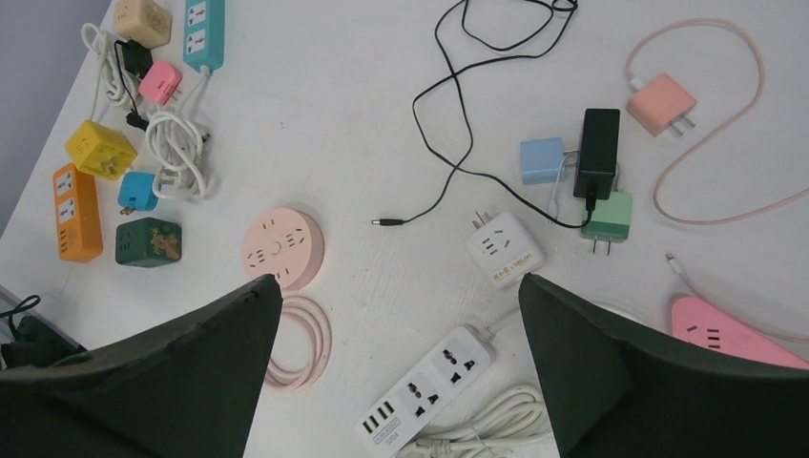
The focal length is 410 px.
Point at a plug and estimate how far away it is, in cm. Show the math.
Location: (661, 102)
Edge pixels: (660, 74), (663, 130)
Size in the image = √((663 - 660)² + (130 - 74)²) = 56 px
Physical size ≈ 5.4 cm
Distance from the camera = focal length × physical size / size in the image = 410 × 5.4 / 56 = 39.5 cm
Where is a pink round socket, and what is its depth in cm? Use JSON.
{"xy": [281, 248], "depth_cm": 48.6}
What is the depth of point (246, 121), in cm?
58.0
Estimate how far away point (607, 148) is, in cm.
35.7
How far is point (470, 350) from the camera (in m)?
0.39
